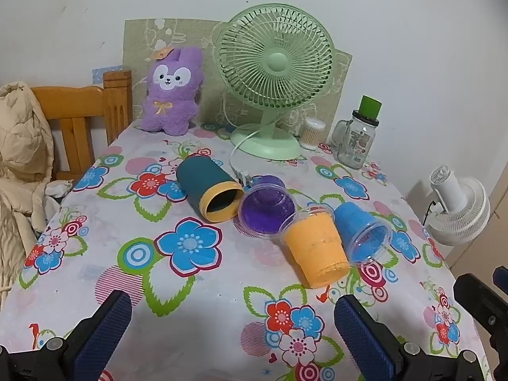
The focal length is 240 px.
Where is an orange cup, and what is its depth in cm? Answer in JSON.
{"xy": [316, 249], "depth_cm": 25.8}
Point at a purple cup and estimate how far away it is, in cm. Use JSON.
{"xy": [266, 207], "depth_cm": 36.7}
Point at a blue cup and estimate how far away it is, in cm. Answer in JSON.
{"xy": [362, 231], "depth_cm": 27.9}
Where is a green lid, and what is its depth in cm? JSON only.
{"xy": [369, 107], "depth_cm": 46.4}
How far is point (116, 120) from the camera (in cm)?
56.0
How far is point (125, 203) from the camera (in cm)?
34.4
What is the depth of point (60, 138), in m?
0.600
